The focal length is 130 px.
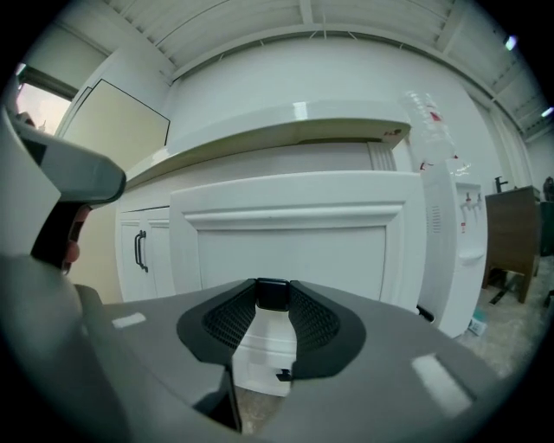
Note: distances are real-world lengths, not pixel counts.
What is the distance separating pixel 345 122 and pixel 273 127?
0.112 m

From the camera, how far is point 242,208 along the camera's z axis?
126mm

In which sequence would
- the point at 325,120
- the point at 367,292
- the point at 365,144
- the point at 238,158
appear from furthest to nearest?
1. the point at 238,158
2. the point at 365,144
3. the point at 325,120
4. the point at 367,292

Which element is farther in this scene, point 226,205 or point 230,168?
point 230,168

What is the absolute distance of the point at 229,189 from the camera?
0.422 feet

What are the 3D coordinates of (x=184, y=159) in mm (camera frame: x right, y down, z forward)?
(-209, -137, 244)

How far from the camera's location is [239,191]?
126mm

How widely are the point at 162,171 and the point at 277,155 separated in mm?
321

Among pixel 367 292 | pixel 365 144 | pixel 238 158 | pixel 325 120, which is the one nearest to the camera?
pixel 367 292

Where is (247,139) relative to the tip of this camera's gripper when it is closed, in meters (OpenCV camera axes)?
(-0.046, -0.195, 0.100)

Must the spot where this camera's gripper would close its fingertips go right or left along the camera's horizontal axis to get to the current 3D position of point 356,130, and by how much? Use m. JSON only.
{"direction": "right", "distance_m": 0.136}

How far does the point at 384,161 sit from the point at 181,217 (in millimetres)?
328

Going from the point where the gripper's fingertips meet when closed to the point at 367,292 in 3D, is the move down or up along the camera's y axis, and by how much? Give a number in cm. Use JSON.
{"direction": "down", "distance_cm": 3.1}

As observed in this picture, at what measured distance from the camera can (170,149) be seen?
0.750ft

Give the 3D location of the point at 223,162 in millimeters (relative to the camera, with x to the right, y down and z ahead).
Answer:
(-111, -120, 247)

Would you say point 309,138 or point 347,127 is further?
point 309,138

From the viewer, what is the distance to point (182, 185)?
27.2 cm

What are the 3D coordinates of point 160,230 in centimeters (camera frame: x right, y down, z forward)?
(-31.8, 2.9, 28.7)

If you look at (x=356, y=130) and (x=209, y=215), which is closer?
(x=209, y=215)

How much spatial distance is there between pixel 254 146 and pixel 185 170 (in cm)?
18.8

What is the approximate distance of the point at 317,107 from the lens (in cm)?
15.9

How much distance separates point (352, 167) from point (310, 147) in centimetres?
8.1

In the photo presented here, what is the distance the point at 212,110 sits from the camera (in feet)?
2.765

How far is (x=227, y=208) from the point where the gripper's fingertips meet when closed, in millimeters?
83

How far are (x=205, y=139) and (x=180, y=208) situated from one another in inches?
5.82

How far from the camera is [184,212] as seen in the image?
144 millimetres

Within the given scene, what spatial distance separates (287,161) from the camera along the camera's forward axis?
0.219 m
